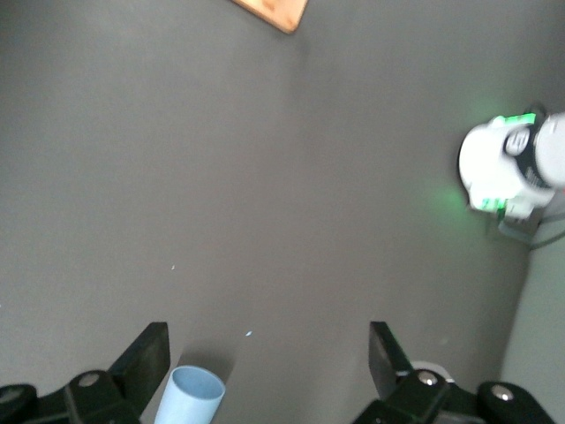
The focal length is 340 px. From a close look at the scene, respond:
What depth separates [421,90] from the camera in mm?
643

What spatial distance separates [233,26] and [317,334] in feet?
1.68

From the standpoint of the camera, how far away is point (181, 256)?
1.644 feet

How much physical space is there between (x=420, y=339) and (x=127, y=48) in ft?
2.27

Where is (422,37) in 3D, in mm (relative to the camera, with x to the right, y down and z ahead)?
(261, -334, 643)

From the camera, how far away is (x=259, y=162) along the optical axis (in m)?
0.54

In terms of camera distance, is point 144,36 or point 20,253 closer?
point 20,253

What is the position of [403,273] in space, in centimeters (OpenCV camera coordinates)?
(22.0, 11.1, 63.3)

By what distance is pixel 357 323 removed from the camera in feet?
1.97

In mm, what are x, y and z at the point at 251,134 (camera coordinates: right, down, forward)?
(-53, -123, 534)

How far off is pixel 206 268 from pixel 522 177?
529mm

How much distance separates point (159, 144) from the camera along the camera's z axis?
489 millimetres

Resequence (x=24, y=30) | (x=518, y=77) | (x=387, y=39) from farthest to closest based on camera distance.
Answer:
(x=518, y=77) → (x=387, y=39) → (x=24, y=30)

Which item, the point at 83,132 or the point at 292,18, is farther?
the point at 292,18

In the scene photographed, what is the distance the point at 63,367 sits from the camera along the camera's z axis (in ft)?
1.48

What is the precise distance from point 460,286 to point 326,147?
0.39m

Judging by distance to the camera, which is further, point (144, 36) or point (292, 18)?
point (292, 18)

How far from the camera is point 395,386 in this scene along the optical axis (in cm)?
11.2

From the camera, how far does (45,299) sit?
1.458 feet

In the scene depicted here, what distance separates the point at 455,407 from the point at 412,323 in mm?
595

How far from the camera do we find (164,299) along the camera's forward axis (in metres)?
0.49

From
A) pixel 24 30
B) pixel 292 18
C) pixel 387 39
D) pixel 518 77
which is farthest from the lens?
pixel 518 77

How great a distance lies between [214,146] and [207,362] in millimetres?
328
